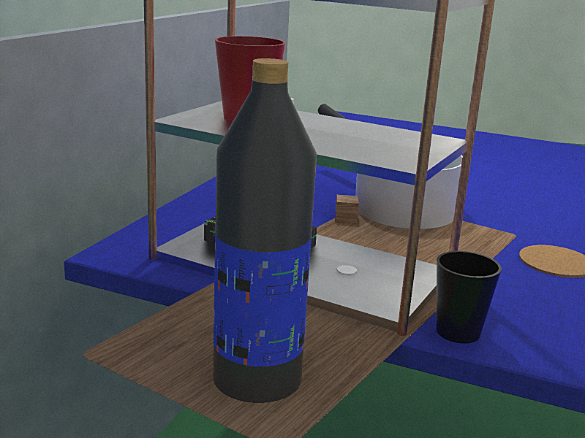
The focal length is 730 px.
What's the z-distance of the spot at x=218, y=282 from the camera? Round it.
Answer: Approx. 0.66 meters
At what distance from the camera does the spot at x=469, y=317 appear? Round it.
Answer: Approx. 0.79 meters
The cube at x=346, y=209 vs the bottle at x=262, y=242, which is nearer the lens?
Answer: The bottle
